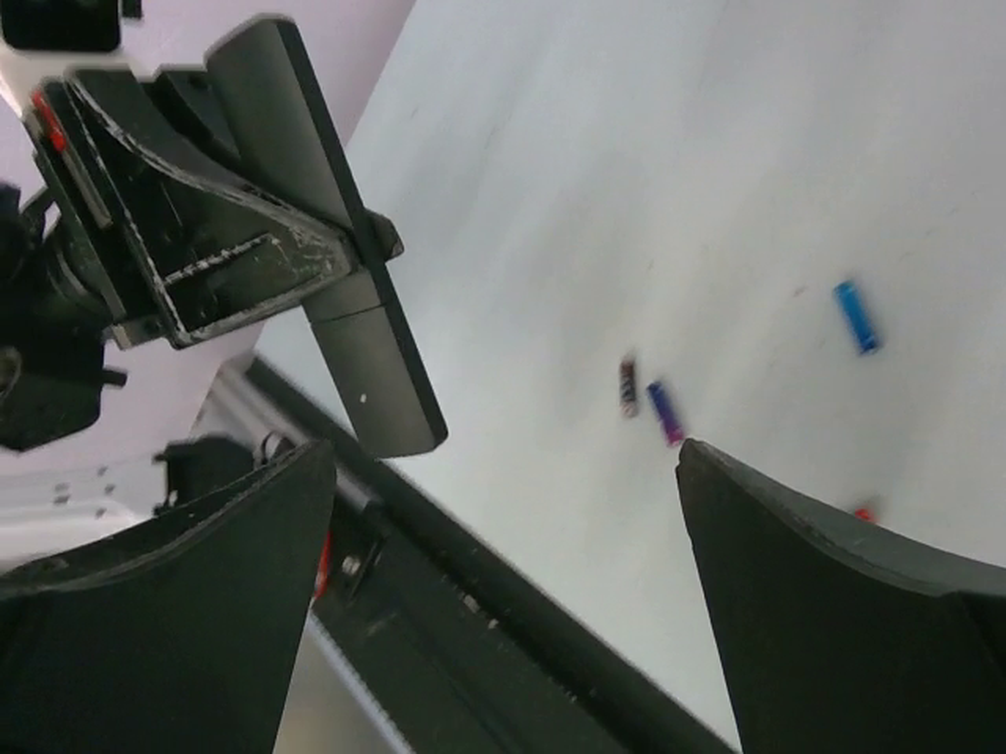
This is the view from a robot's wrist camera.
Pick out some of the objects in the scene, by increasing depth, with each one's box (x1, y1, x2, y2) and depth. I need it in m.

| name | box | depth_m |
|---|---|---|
| blue marker | [835, 280, 880, 355] | 0.342 |
| purple marker | [646, 380, 685, 448] | 0.402 |

